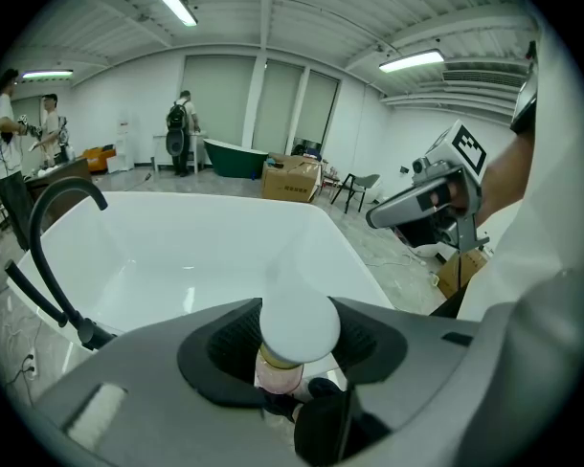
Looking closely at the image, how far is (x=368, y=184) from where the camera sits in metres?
2.081

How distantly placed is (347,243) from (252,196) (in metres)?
1.855

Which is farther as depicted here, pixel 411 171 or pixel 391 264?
pixel 411 171

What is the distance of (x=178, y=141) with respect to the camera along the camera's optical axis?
1.778m

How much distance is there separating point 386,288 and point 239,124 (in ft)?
12.656

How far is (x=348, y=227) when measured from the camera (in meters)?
2.108

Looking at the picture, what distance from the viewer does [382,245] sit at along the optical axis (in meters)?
1.913

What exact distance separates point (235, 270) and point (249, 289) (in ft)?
0.501

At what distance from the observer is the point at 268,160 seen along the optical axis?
217.7cm

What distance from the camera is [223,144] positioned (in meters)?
2.378

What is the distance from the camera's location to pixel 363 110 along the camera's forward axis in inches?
101.93

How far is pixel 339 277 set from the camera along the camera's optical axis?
56.4 cm

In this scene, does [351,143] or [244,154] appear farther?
[351,143]

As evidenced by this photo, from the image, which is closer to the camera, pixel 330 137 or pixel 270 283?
pixel 270 283

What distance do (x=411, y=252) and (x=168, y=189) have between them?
3.910 meters

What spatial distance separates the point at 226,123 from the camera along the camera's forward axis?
98.88 inches

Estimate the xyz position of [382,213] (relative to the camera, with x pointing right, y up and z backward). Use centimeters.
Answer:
(11.0, 2.3, -15.9)

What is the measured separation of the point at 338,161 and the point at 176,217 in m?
3.642

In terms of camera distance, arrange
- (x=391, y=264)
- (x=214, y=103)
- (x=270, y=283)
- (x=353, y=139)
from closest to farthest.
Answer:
1. (x=270, y=283)
2. (x=391, y=264)
3. (x=214, y=103)
4. (x=353, y=139)

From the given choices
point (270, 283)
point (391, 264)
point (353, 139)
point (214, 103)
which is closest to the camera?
point (270, 283)

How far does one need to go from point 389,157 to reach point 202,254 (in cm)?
426.6

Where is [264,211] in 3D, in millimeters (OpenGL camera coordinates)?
(-143, 113, -744)

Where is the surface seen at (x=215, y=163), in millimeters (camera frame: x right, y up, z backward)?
(-1454, 1345, -2394)
